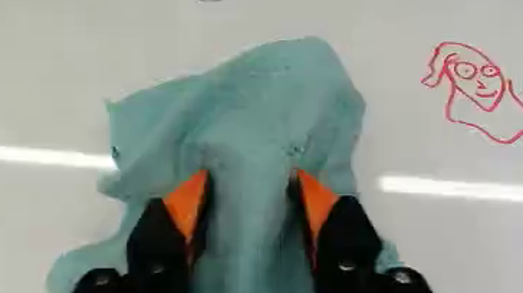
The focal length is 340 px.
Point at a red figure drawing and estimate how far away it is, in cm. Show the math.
Pixel: (483, 101)
Endpoints: (433, 54), (519, 137)
Apparent size = sqrt((519 - 433)^2 + (137 - 54)^2) = 120 px
Physical size: about 8.9 cm
Distance = focal length * physical size / apparent size = 340 * 8.9 / 120 = 25.2 cm
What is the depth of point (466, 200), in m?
0.218
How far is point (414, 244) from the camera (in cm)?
20.2
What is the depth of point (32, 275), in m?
0.195
